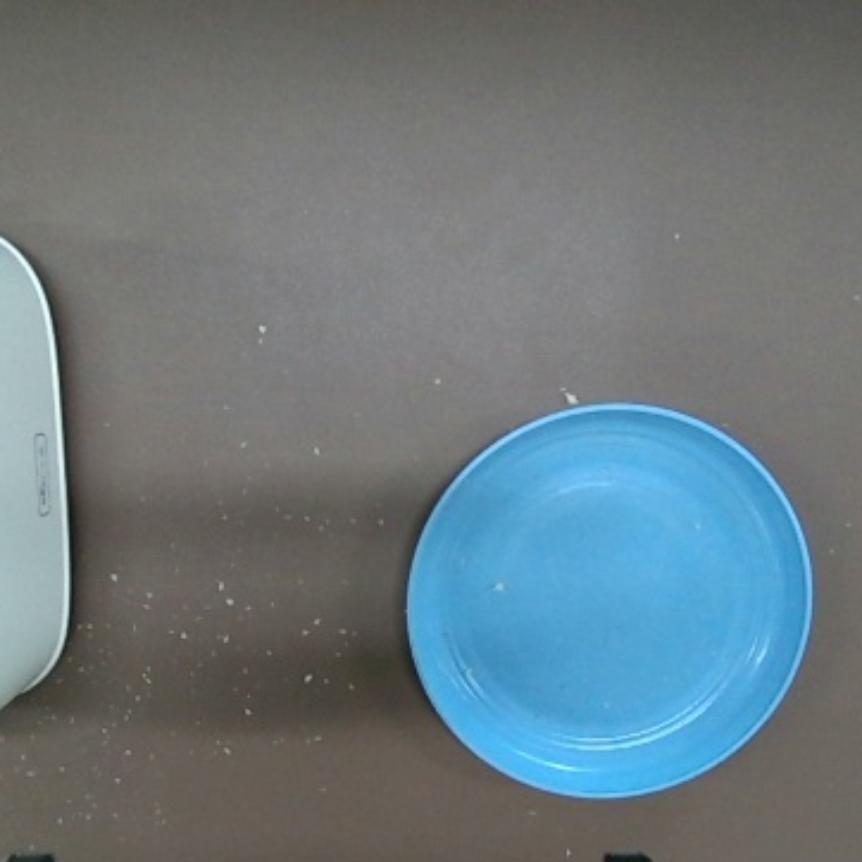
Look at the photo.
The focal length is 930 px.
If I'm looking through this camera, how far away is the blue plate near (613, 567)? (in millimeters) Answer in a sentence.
The camera sees the blue plate near (613, 567) at a depth of 465 mm.

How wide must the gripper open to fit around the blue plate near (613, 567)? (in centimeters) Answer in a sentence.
The blue plate near (613, 567) measures 20 cm across.

